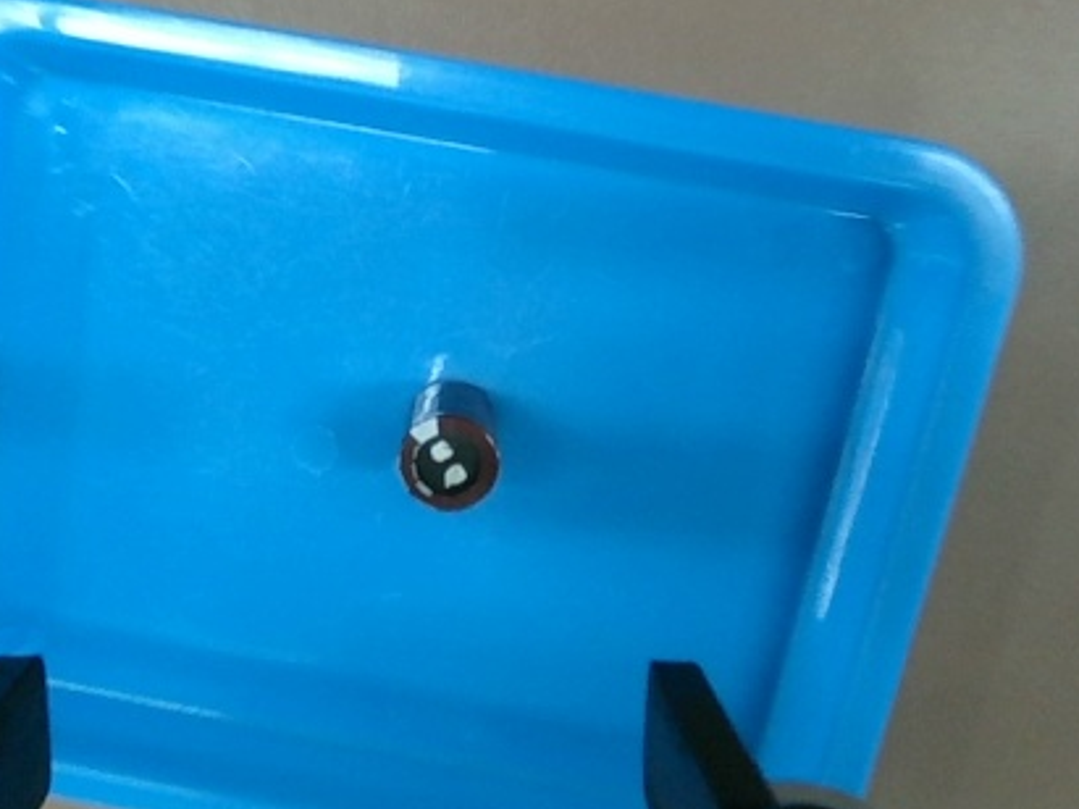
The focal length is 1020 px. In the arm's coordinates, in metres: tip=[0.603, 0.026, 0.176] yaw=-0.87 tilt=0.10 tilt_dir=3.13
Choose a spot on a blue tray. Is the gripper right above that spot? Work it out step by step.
Blue tray: pixel (195, 245)
Where the gripper would land: (406, 467)
Offset right in the image ≈ -0.071 m
Offset up in the image ≈ 0.063 m
Image right, in the arm's axes = (cos(yaw), sin(yaw)) = (cos(-0.87), sin(-0.87)) = (0.645, -0.764)
Image up, in the arm's axes = (-sin(yaw), cos(yaw)) = (0.764, 0.645)
Move = offset right · image right + offset up · image up = -0.071 · (0.645, -0.764) + 0.063 · (0.764, 0.645) = (0.002, 0.095) m
Goal = tip + move = (0.603, 0.026) + (0.002, 0.095) = (0.605, 0.121) m
Distance to move = √(0.002² + 0.095²) = 0.095 m
Lined up (within 0.02 m)? 0.095 ≥ 0.02, so no
